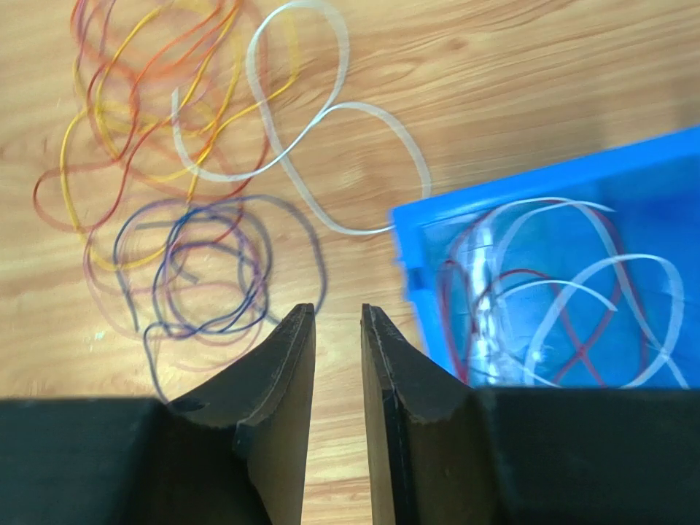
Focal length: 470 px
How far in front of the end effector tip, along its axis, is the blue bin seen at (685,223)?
8.2 centimetres.
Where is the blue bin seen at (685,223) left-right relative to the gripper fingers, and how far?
17.5 centimetres to the right.
